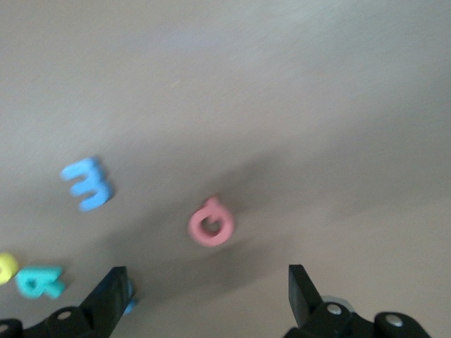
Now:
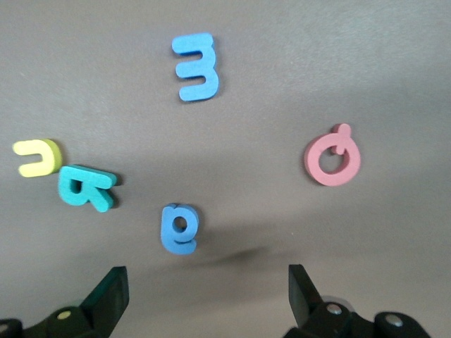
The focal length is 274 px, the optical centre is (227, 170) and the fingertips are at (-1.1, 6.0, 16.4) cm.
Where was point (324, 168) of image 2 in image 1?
[206, 233]
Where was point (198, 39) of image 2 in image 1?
[80, 166]
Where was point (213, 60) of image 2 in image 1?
[97, 177]
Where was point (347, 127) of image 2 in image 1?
[215, 199]
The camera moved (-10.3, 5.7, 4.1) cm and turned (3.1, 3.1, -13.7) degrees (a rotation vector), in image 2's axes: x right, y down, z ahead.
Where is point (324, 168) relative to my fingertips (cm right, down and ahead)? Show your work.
Match in image 1: (206, 233)
Lens distortion: small
With the camera's turn undone = (206, 233) rotated by (-3.1, -3.1, 13.7) degrees = (174, 240)
Disparity in x = 174 - 324 = -150 px
Pixels from centre = 174 - 227 = -53 px
Depth = (focal length · move right - pixels from centre · move ahead) / disparity = (274 · (-10.3) - (-53) · 4.1) / (-150) = (-2822.2 - (-217.3)) / (-150) = -2604.9 / (-150) = 17.4 cm
Right of the camera = (x - centre x) · depth / focal length = (324 - 227) · 17.4 / 274 = 6.2 cm
Down from the camera = (y - centre y) · depth / focal length = (168 - 170) · 17.4 / 274 = -0.1 cm
From the fingertips = (right, down, depth) - fingertips = (6.2, -0.1, 17.4) - (-1.1, 6.0, 16.4) = (7.3, -6.1, 1.0) cm
Is that point where the fingertips would close? no
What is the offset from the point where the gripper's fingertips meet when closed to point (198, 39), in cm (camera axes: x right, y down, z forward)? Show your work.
Match in image 1: (80, 166)
Lens distortion: small
With the camera's turn undone = (80, 166) rotated by (-3.1, -3.1, 13.7) degrees = (64, 143)
Disparity in x = 64 - 198 = -134 px
Pixels from centre = 64 - 227 = -163 px
Depth = (focal length · move right - pixels from centre · move ahead) / disparity = (274 · (-10.3) - (-163) · 4.1) / (-134) = (-2822.2 - (-668.3)) / (-134) = -2153.9 / (-134) = 16.1 cm
Right of the camera = (x - centre x) · depth / focal length = (198 - 227) · 16.1 / 274 = -1.7 cm
Down from the camera = (y - centre y) · depth / focal length = (39 - 170) · 16.1 / 274 = -7.7 cm
From the fingertips = (right, down, depth) - fingertips = (-1.7, -7.7, 16.1) - (-1.1, 6.0, 16.4) = (-0.6, -13.7, -0.3) cm
Is that point where the fingertips would close? no
